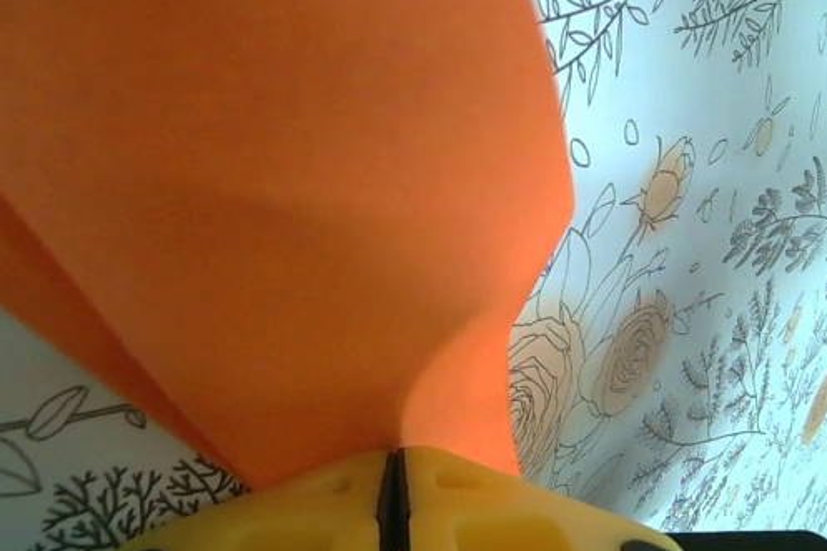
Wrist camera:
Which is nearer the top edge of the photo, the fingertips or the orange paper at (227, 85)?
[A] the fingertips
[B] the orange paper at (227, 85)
B
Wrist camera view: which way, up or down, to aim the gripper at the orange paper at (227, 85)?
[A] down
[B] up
B
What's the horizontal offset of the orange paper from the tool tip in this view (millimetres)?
16 millimetres left
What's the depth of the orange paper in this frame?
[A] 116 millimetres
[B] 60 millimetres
B
